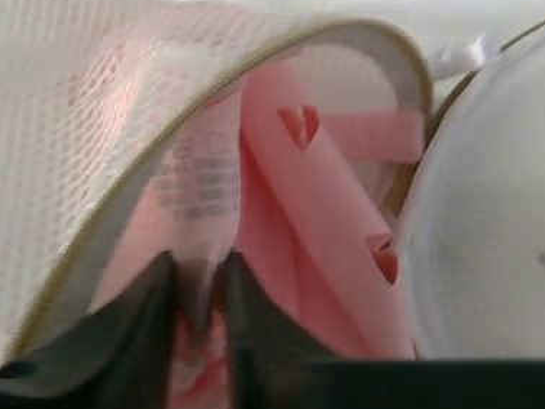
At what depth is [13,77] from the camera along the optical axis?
163mm

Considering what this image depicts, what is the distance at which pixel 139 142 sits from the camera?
128mm

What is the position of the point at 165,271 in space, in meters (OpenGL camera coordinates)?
(-0.024, -0.015, -0.126)

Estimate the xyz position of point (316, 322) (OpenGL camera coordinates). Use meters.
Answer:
(0.013, -0.035, -0.172)

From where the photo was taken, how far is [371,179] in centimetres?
21.1

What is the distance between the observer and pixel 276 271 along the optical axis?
17.0cm

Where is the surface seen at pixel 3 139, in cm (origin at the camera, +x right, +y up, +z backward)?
(-7.5, 1.8, -15.3)

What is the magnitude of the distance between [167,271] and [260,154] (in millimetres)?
51

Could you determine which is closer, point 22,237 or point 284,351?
point 284,351

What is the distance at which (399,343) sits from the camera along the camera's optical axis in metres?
0.175

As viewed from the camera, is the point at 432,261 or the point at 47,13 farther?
the point at 432,261

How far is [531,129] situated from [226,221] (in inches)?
5.10

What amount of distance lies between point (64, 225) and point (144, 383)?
6.1 cm

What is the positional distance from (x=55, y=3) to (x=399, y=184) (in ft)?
0.448

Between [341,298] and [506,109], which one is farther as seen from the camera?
[506,109]

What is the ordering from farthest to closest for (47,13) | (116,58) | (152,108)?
(47,13), (116,58), (152,108)

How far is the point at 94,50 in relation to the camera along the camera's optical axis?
0.537 feet

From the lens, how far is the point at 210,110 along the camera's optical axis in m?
0.133

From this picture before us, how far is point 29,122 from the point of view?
0.153 meters

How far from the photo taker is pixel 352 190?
0.557ft

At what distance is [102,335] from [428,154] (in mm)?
158

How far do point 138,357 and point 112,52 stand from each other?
100 millimetres

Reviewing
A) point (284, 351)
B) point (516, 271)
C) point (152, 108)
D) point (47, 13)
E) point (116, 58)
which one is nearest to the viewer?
point (284, 351)
